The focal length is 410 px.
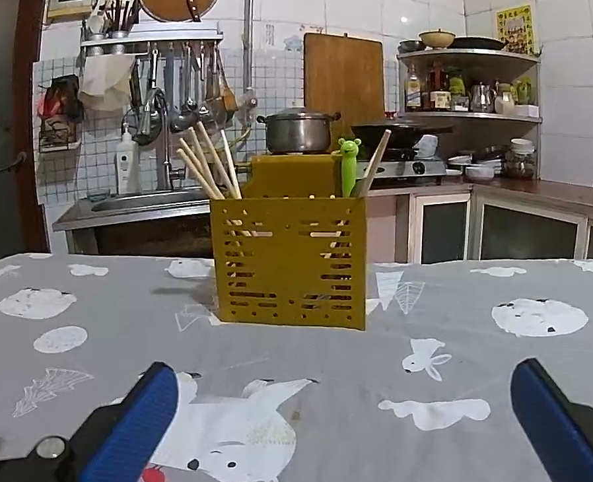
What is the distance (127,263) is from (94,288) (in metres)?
0.109

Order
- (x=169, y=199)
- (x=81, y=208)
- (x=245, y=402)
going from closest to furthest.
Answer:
(x=245, y=402), (x=81, y=208), (x=169, y=199)

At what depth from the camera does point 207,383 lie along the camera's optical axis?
1.006 feet

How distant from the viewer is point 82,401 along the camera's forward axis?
0.273m

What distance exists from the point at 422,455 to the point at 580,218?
125.2 centimetres

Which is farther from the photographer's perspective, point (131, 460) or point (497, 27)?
point (497, 27)

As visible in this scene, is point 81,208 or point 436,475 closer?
point 436,475

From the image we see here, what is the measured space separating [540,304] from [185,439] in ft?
1.283

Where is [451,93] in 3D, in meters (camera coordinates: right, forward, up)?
(0.783, 1.892, 0.768)

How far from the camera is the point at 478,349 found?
1.081ft

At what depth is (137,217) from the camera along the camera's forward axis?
1095 mm

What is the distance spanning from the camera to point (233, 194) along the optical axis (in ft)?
1.435

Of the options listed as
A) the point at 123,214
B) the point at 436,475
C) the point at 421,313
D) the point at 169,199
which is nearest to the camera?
the point at 436,475

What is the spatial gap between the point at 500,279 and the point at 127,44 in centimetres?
157.2

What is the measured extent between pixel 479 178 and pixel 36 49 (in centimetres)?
200.3

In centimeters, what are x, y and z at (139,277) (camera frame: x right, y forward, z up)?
(-22.3, 54.6, -5.1)

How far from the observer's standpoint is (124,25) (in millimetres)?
1396

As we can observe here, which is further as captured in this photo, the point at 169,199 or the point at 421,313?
the point at 169,199

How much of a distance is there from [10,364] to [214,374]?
21.2 centimetres

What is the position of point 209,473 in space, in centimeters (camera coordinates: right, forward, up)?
(-5.6, 21.1, -13.7)

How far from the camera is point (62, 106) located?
1367 mm

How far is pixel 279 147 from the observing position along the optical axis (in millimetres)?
1475

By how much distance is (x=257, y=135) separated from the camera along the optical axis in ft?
5.789
